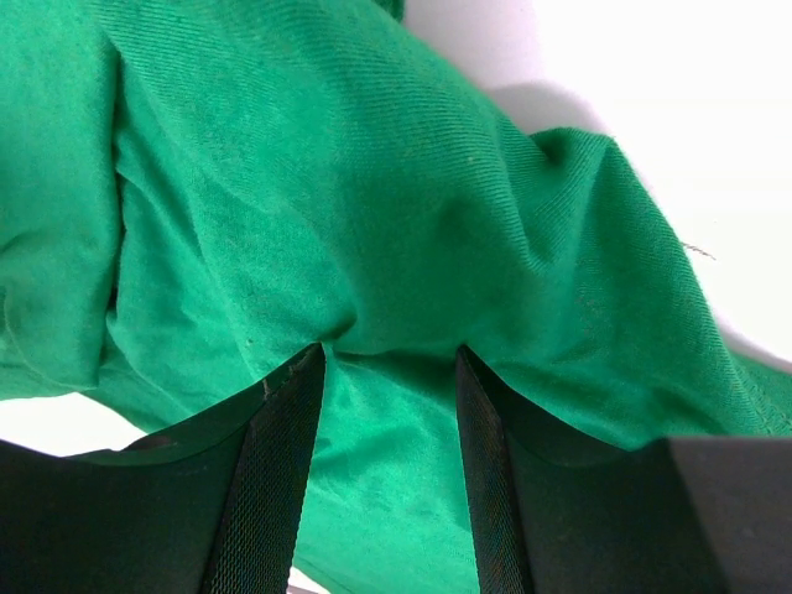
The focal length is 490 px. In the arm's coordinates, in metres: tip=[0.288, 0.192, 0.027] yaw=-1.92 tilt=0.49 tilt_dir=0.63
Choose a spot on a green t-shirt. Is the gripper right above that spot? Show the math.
Green t-shirt: at (243, 182)
Where the gripper would land: (388, 355)
Offset right in the image ~ -0.034 m
Offset up in the image ~ 0.053 m
Image right, in the arm's axes = (cos(yaw), sin(yaw)) = (cos(-1.92), sin(-1.92)) = (-0.342, -0.940)
Image up, in the arm's axes = (-sin(yaw), cos(yaw)) = (0.940, -0.342)
Move = offset right * image right + offset up * image up = -0.034 * (-0.342, -0.940) + 0.053 * (0.940, -0.342) = (0.061, 0.014) m
Target = tip + move = (0.288, 0.192) + (0.061, 0.014) = (0.349, 0.206) m
Length of the move = sqrt(0.061**2 + 0.014**2) = 0.063 m
Lined up (within 0.02 m)? 0.063 >= 0.02, so no
